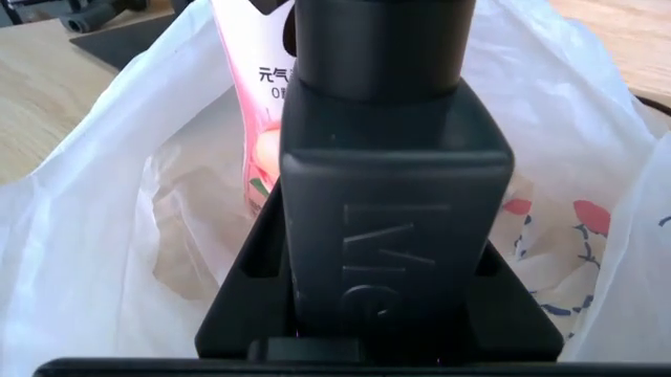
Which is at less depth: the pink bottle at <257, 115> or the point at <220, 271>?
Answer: It's the pink bottle at <257, 115>.
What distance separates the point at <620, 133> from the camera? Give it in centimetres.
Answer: 15.0 centimetres.
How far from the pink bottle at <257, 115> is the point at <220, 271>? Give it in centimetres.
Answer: Just about 8.5 centimetres.
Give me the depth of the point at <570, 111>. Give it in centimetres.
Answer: Depth: 15.8 centimetres.
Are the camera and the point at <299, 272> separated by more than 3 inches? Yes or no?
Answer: no
